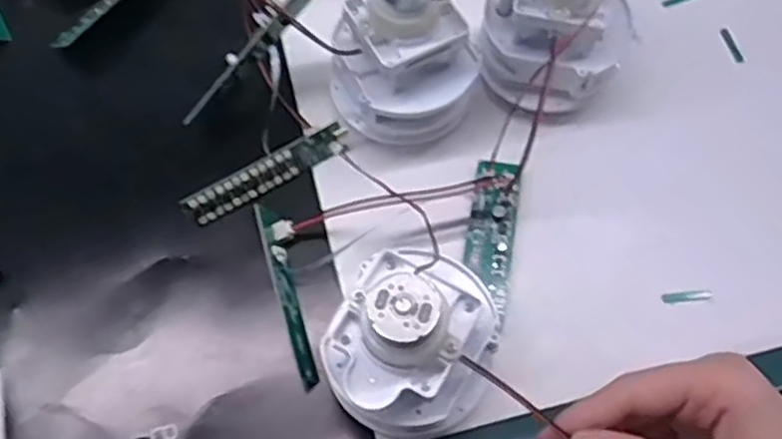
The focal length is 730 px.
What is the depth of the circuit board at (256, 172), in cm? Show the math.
Endpoints: (187, 216), (347, 131)
True span: about 8.6 cm
Span in pixels = sqrt((347 - 187)^2 + (216 - 131)^2) = 181 px
Distance = focal length * true span / span in pixels = 730 * 8.6 / 181 = 34.7 cm
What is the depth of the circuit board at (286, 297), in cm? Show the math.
Endpoints: (265, 206), (308, 391)
True span: about 8.4 cm
Span in pixels = sqrt((308 - 265)^2 + (391 - 206)^2) = 190 px
Distance = focal length * true span / span in pixels = 730 * 8.4 / 190 = 32.3 cm
